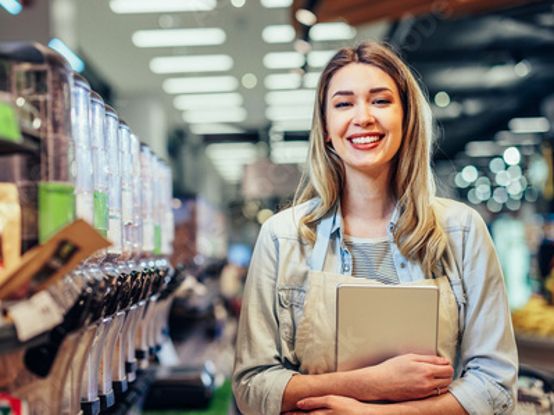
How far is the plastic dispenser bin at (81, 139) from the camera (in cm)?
146.1
